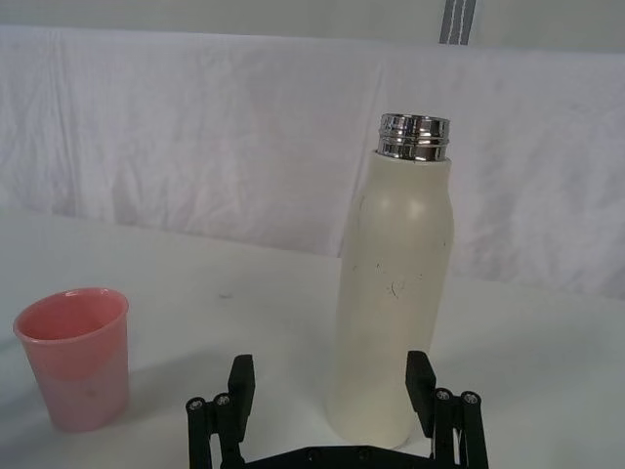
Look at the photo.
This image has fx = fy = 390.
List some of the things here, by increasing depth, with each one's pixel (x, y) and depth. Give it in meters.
cream metal bottle: [398, 236], 0.213 m
pink plastic cup: [74, 342], 0.238 m

